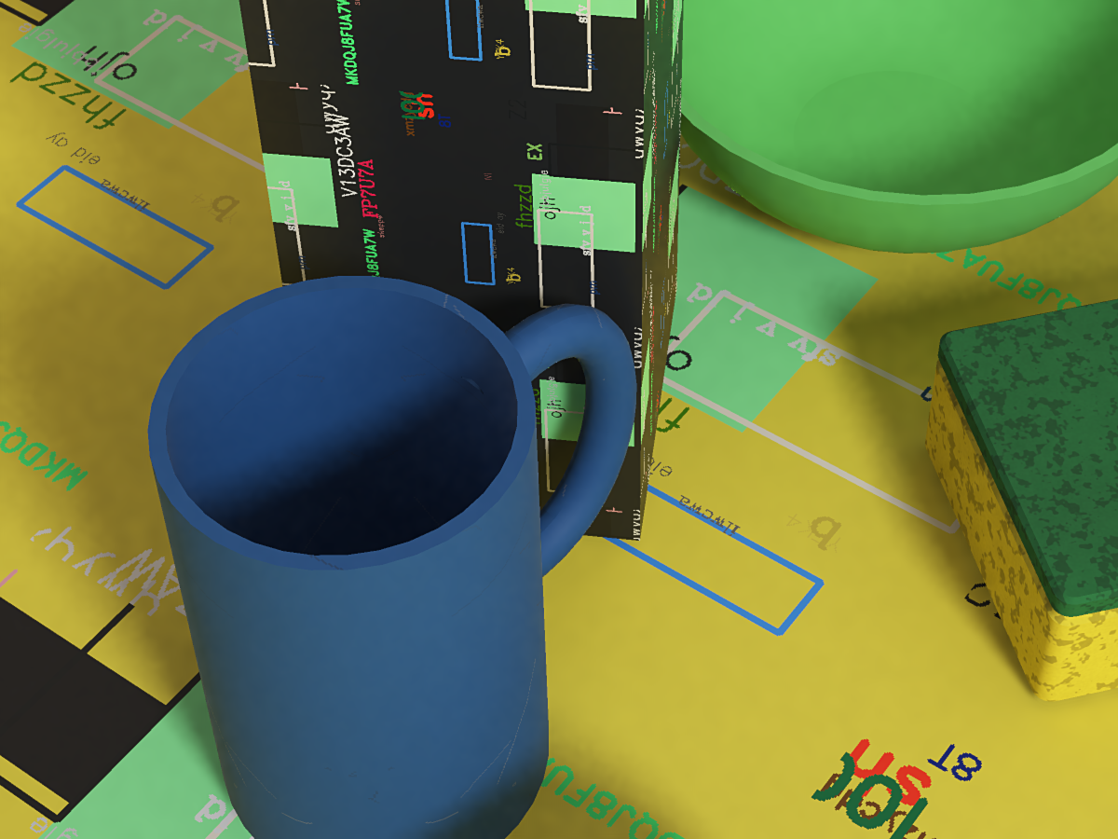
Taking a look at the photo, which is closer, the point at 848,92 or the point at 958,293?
the point at 958,293

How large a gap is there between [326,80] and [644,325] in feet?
0.273

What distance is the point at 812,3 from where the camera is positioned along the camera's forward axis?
61.5 cm

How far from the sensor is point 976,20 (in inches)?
24.14

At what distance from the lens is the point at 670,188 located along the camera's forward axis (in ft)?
1.692

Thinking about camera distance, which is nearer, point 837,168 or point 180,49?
point 837,168

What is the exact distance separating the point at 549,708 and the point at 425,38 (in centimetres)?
14.5

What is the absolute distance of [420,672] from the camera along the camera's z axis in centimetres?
41.9

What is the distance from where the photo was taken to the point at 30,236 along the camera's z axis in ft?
1.922

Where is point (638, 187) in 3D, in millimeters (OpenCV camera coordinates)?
(14, -42, 443)

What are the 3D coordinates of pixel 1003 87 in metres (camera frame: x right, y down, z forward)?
(0.110, -0.082, 0.606)

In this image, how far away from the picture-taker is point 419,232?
0.459 meters

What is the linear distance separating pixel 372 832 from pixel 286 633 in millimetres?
62

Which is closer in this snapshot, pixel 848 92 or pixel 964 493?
pixel 964 493

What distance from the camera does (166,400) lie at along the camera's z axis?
0.417 metres

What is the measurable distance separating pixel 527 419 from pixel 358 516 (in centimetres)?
8.0

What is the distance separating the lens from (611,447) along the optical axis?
0.482 m
